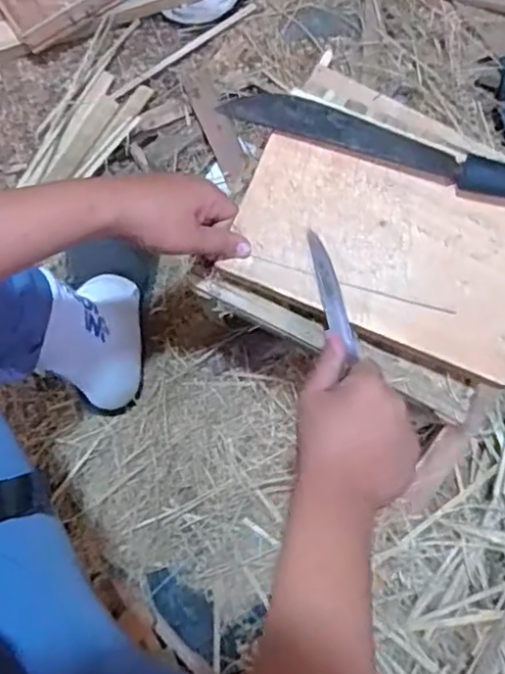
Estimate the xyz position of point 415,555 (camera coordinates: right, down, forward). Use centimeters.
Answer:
(19.5, 25.1, 75.5)

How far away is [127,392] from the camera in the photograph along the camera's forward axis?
0.77 metres

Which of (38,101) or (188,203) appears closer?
(188,203)

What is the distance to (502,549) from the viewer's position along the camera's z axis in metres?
0.74

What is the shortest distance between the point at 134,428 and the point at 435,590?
0.41 meters

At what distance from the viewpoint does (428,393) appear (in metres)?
0.57

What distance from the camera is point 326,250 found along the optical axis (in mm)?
561

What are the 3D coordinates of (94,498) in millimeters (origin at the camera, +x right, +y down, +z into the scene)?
(-184, 185, 795)

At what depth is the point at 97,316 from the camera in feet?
2.34

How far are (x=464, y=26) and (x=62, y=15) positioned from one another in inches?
22.87

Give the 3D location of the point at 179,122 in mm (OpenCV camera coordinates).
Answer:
(-102, -312, 882)

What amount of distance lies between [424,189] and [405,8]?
1.595 ft

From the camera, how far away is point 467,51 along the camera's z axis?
0.86 metres

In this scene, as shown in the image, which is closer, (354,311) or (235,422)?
(354,311)

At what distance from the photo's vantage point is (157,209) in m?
0.49

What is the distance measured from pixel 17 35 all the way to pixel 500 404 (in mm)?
816

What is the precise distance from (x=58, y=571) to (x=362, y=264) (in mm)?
335

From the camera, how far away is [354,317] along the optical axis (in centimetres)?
55.3

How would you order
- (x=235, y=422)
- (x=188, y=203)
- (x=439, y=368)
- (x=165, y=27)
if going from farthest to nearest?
(x=165, y=27) > (x=235, y=422) > (x=439, y=368) > (x=188, y=203)

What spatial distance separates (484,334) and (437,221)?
0.11 metres

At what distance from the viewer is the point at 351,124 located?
1.859 ft

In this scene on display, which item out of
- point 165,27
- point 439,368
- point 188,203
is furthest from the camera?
point 165,27
